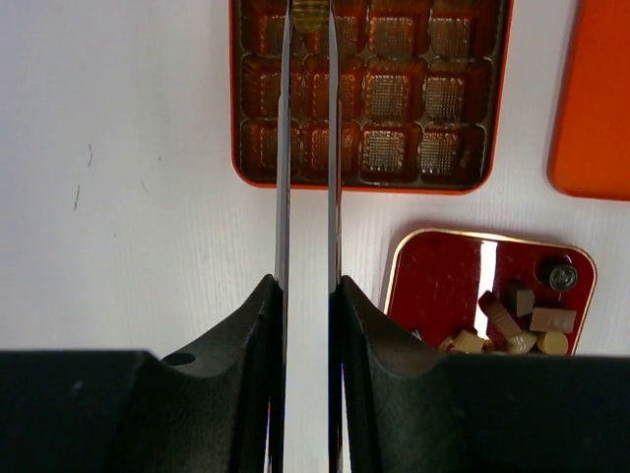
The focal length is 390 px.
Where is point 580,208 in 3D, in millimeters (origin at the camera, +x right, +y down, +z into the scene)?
(220, -25, 319)

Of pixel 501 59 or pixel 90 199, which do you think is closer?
pixel 501 59

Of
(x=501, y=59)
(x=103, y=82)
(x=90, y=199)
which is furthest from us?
(x=90, y=199)

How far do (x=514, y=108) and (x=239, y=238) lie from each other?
9.91 inches

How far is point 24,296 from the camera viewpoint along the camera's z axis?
1.227ft

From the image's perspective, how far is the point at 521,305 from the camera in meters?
0.319

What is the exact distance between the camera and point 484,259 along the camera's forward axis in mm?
332

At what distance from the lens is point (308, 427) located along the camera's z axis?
38.5 centimetres

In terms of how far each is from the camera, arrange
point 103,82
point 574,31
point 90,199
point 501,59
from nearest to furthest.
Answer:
point 501,59, point 574,31, point 103,82, point 90,199

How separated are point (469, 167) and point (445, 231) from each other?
0.056 meters

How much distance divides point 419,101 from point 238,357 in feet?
0.910

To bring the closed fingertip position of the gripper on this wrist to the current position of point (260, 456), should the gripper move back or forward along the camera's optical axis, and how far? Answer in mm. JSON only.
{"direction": "back", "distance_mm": 59}

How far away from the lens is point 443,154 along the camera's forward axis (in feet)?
0.999

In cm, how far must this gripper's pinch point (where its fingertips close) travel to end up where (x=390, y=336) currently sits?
6.3

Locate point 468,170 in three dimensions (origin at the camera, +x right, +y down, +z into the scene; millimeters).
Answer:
(113, -50, 286)

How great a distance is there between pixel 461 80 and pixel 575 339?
23.7 centimetres

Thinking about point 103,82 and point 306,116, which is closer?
point 306,116

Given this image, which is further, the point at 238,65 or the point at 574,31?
the point at 574,31

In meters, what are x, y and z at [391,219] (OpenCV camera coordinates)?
(0.065, -0.017, 0.332)

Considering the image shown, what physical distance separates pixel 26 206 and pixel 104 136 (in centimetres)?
10.5

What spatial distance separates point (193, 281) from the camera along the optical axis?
0.358 meters

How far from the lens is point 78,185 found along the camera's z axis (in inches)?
13.56

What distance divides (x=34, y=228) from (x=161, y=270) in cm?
12.6

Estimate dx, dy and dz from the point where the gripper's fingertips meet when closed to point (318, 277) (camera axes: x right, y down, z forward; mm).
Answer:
(6, 17, 199)

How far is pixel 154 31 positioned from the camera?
0.310m

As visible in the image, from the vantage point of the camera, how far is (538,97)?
302 mm

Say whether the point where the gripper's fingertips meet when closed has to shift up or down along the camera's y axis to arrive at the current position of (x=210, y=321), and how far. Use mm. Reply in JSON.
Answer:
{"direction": "down", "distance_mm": 60}
